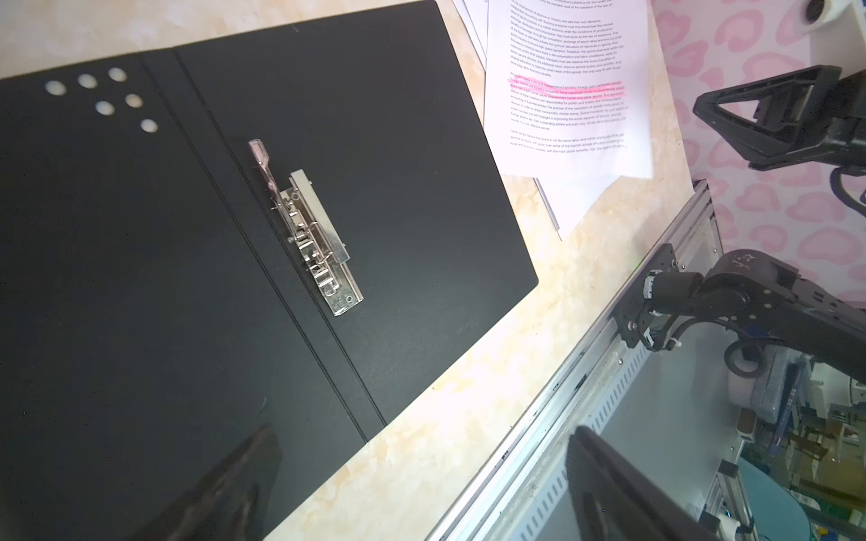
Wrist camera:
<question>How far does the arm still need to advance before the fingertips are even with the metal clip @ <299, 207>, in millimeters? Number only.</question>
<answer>164</answer>
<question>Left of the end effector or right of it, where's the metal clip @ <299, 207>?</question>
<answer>left</answer>
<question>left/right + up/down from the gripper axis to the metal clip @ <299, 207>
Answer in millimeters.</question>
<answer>left 90, then up 25</answer>
